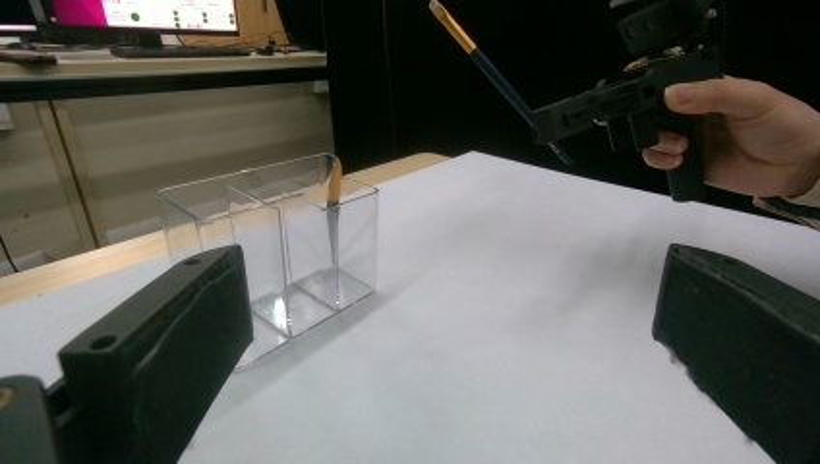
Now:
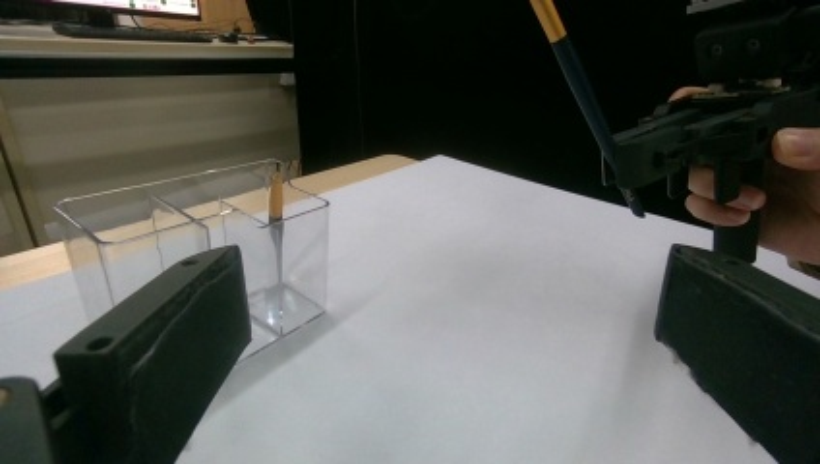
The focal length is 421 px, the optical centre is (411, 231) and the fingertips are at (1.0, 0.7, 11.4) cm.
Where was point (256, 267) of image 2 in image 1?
[316, 248]
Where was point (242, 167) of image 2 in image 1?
[298, 161]
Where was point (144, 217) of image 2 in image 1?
[223, 206]
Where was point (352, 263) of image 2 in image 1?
[399, 247]
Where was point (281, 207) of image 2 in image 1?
[339, 192]
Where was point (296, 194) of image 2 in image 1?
[349, 184]
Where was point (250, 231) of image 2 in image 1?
[312, 213]
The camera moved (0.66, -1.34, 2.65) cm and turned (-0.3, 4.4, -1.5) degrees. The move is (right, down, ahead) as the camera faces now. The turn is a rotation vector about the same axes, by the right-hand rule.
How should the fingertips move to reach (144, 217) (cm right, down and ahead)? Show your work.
Match in image 1: (223, 206)
Lens distortion: small
Corrected for the turn = (223, 206) rotated by (0.3, -4.4, 1.5) degrees = (183, 197)
Disparity in x = 183 - 144 = 39 px
Pixels from centre = 183 - 411 = -228 px
Depth = (focal length × move right - pixels from centre × move ahead) / disparity = (421 × 0.66 - (-228) × 2.65) / 39 = (277.86 - (-604.2)) / 39 = 882.06 / 39 = 22.6 cm
Right of the camera ≈ -14.5 cm
Down from the camera ≈ -0.8 cm
Offset = (right, down, depth) - fingertips = (-14.5, -0.8, 22.6) - (1.0, 0.7, 11.4) = (-15.5, -1.5, 11.2) cm
Between the fingers? no
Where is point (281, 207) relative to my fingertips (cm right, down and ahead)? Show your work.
Match in image 1: (339, 192)
Lens distortion: small
Corrected for the turn = (339, 192) rotated by (0.3, -4.4, 1.5) degrees = (306, 187)
Disparity in x = 306 - 281 = 25 px
Pixels from centre = 306 - 411 = -105 px
Depth = (focal length × move right - pixels from centre × move ahead) / disparity = (421 × 0.66 - (-105) × 2.65) / 25 = (277.86 - (-278.25)) / 25 = 556.11 / 25 = 22.2 cm
Right of the camera = (x - centre x) × depth / focal length = (281 - 411) × 22.2 / 421 = -6.9 cm
Down from the camera = (y - centre y) × depth / focal length = (207 - 231) × 22.2 / 421 = -1.3 cm
Offset = (right, down, depth) - fingertips = (-6.9, -1.3, 22.2) - (1.0, 0.7, 11.4) = (-7.9, -2.0, 10.8) cm
Between the fingers? no
